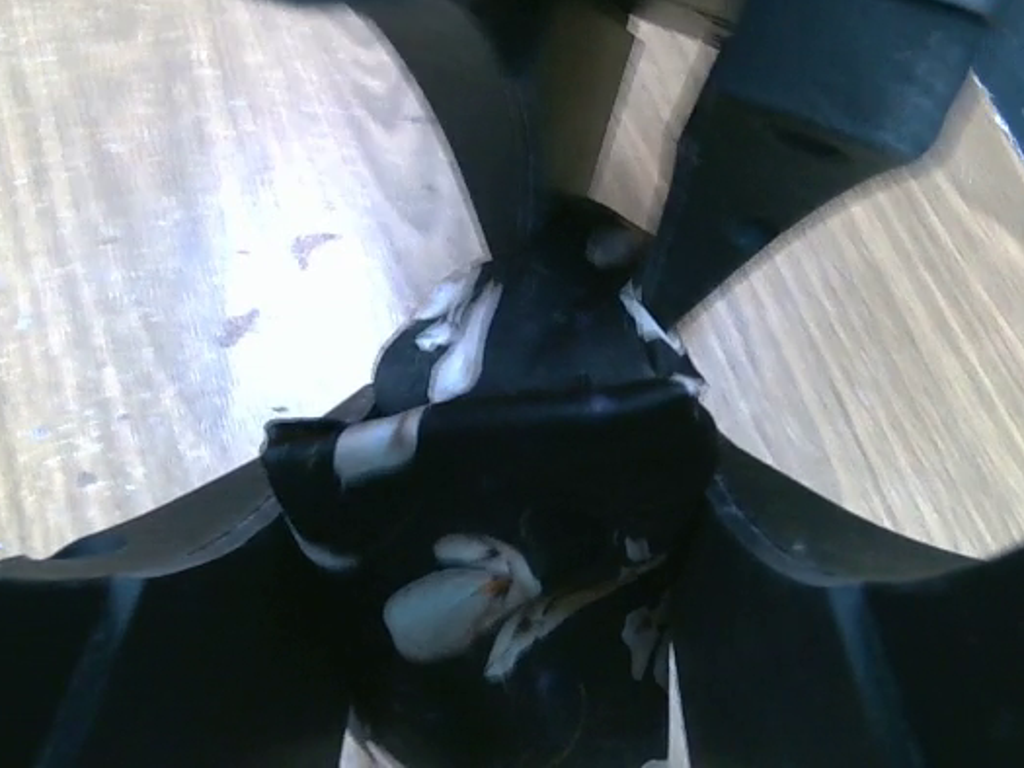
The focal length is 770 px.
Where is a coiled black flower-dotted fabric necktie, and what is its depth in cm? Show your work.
Position in the image: (494, 525)
Edges: (330, 580), (715, 445)
Span in pixels = sqrt((715 - 330)**2 + (580 - 445)**2) = 408 px
Actual span ~ 5.2 cm
Distance = focal length * actual span / span in pixels = 770 * 5.2 / 408 = 9.8 cm
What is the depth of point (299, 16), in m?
0.23
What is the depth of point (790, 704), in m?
0.06
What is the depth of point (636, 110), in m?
0.23
